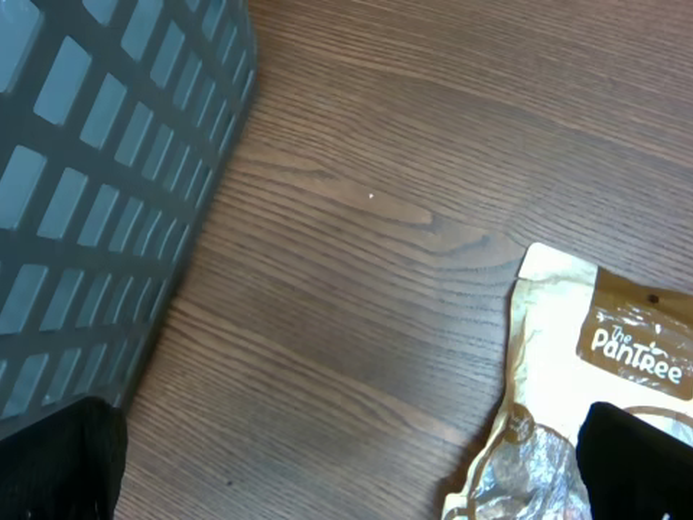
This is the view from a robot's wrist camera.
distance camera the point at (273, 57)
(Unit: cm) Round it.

roughly 35 centimetres

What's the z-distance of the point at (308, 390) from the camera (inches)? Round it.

roughly 12 inches

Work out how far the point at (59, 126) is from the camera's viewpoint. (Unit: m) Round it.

roughly 0.15 metres

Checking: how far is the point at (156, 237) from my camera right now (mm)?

roughly 251 millimetres

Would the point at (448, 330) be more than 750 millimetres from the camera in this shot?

no

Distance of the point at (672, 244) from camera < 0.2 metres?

no

